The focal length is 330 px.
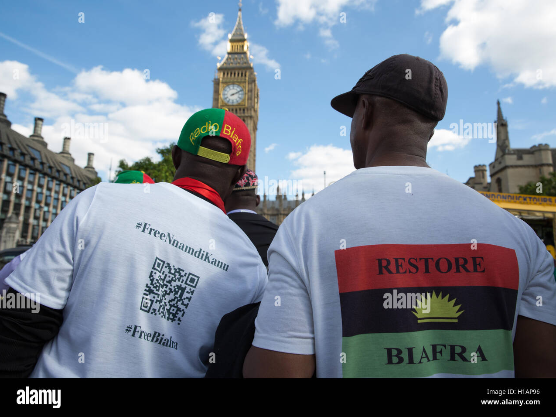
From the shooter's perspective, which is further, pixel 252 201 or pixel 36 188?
pixel 36 188

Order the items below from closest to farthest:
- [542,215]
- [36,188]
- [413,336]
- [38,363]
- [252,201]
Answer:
[413,336], [38,363], [252,201], [542,215], [36,188]

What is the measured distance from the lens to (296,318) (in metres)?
1.03

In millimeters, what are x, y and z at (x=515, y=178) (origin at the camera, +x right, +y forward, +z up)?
(27029, 37866, 3452)

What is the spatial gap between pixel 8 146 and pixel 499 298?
58.0 m

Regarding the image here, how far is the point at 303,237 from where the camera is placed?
1.07 meters

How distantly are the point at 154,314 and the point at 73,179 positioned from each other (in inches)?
2805

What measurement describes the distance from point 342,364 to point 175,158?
60.8 inches

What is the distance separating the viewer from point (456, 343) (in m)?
1.02

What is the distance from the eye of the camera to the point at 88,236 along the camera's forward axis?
135cm

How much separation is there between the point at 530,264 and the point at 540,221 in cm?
1685

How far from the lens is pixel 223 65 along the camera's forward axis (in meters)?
61.9

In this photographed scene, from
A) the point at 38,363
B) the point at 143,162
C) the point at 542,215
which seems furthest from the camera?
the point at 143,162

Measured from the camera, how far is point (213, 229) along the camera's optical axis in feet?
5.27

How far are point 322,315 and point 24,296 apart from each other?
1.12m

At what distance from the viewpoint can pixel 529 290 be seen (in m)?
1.17

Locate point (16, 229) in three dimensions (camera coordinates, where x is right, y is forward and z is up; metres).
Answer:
(-17.81, 22.65, -1.44)

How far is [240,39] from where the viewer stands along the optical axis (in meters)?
65.0

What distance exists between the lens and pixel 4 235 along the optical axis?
72.5 feet

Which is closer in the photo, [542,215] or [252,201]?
[252,201]

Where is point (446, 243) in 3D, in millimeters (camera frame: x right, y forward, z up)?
(531, 1047, -109)

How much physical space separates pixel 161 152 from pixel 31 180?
29242 mm

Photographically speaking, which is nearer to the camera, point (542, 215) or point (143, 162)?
point (542, 215)
